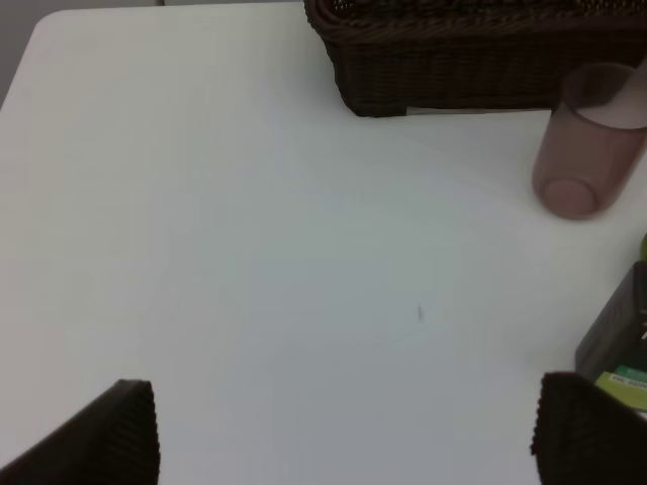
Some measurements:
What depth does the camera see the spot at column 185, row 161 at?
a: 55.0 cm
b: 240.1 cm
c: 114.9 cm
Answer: a
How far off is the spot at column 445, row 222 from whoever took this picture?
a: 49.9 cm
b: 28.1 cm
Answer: a
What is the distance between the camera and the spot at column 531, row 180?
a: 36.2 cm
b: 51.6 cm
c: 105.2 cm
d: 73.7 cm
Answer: b
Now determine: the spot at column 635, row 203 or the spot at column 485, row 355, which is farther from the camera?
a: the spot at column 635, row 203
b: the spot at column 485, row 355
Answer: a
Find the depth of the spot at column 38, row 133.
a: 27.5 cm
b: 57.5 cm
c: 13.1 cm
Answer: b
